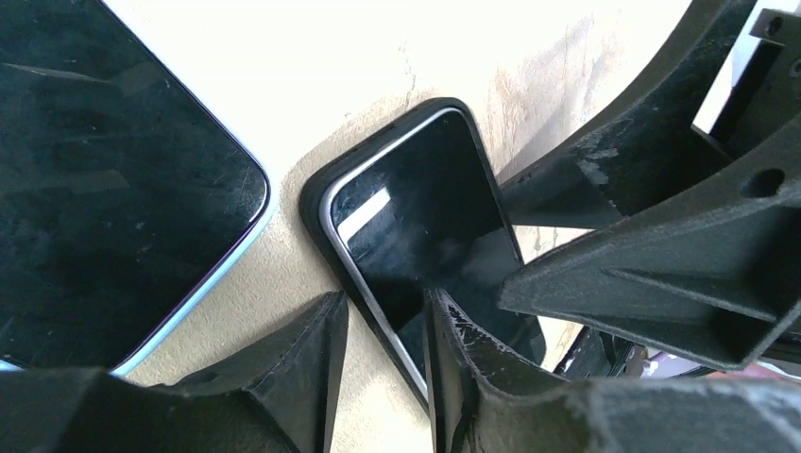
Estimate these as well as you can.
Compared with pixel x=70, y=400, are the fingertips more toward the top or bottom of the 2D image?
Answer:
top
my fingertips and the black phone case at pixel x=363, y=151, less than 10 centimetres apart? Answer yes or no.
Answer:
yes
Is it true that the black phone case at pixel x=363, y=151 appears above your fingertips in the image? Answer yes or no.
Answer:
yes
